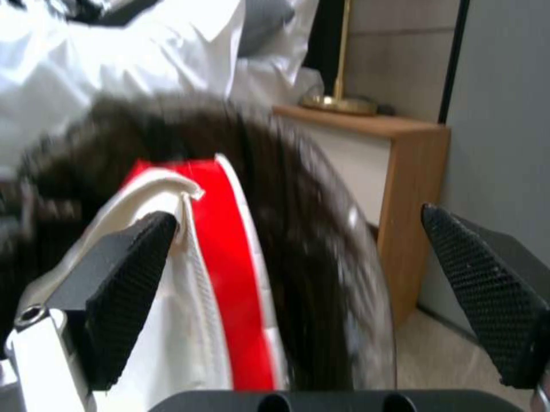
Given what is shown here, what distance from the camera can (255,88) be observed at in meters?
0.745

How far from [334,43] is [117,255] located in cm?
96.3

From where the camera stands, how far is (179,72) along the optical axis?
0.533 metres

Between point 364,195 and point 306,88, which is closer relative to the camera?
point 364,195

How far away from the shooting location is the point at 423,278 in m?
0.884

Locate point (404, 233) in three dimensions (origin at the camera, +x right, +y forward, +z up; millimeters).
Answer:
(308, 671, -52)

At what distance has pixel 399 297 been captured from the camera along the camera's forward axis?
0.762 meters

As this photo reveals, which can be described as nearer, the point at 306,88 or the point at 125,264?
the point at 125,264

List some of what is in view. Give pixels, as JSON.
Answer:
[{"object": "red-and-white wrapper", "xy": [229, 274]}]

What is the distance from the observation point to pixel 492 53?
66.2 centimetres

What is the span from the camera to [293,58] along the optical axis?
806 millimetres

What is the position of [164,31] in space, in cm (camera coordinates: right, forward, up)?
(-21.0, 52.4, 24.4)

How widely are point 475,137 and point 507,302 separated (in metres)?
0.795

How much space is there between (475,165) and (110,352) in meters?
0.869

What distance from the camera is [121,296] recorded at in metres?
0.082

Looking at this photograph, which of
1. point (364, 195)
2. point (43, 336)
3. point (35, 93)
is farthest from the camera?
point (364, 195)

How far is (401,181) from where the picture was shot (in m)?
0.590

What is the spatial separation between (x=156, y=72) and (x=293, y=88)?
404 millimetres
